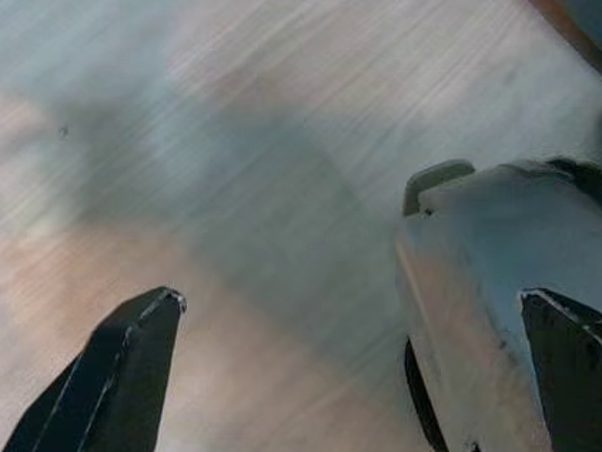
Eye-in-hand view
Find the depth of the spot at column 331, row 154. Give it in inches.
About 20.4 in.

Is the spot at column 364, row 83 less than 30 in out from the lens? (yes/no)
Yes.

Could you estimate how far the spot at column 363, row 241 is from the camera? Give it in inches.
About 19.9 in.

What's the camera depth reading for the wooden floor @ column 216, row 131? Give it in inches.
About 20.5 in.

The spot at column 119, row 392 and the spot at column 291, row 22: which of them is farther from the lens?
The spot at column 291, row 22.

